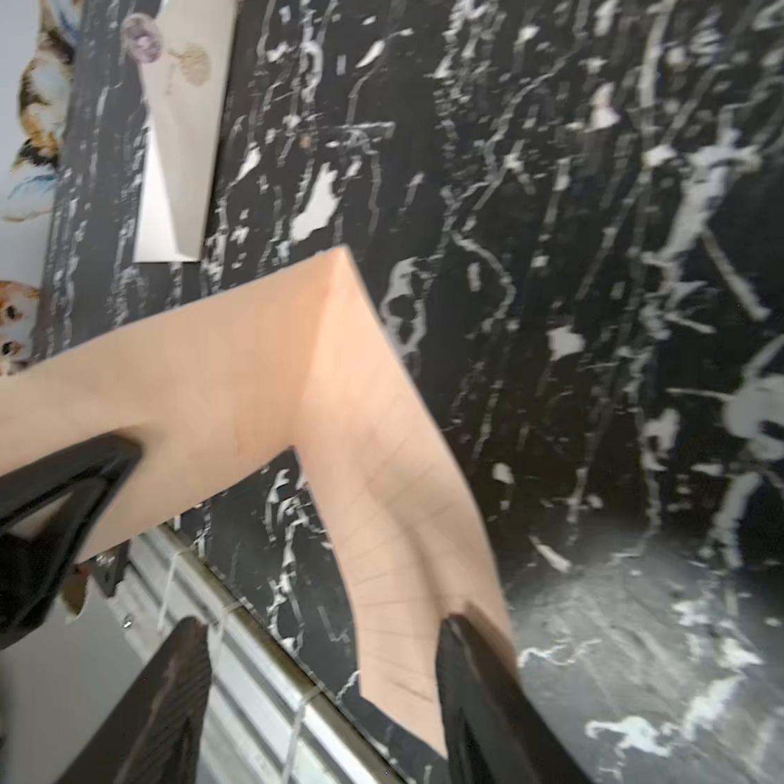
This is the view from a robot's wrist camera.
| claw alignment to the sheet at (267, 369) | 1.7 cm to the left / 2.7 cm up. |
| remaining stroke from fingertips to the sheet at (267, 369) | 5.9 cm. |
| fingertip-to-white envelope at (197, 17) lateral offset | 8.7 cm to the left. |
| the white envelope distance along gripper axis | 31.1 cm. |
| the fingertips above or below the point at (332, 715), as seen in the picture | Above. |
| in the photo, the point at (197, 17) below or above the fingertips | Above. |
